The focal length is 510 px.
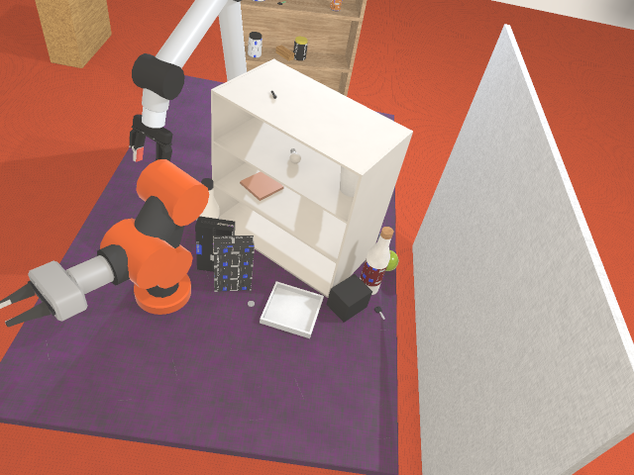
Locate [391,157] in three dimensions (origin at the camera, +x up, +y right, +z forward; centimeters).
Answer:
(18.6, 17.5, 117.7)

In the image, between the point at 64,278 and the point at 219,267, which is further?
the point at 219,267

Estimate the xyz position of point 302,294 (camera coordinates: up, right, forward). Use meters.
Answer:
(-0.154, -0.038, 1.376)

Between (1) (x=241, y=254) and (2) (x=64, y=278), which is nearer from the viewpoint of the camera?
(2) (x=64, y=278)

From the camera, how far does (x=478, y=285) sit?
1.593 meters

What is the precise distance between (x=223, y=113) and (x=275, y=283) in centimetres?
46.2

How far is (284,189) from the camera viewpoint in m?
1.436

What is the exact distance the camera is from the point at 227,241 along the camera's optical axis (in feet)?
4.067

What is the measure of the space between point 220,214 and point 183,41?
534 mm

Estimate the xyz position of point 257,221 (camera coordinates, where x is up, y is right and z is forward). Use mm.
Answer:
(49, -180, 1538)

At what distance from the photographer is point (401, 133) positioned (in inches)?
47.13

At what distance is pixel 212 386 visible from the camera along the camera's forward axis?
1169 mm

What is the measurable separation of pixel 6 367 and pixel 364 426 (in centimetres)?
80.1

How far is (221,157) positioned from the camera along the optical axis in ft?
4.513

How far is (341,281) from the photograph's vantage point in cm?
139.5

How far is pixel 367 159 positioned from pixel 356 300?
1.266 feet

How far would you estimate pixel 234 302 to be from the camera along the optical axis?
133.5cm

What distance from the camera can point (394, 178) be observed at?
129.6 cm

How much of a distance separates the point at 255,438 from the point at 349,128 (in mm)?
725

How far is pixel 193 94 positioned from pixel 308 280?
97.3cm
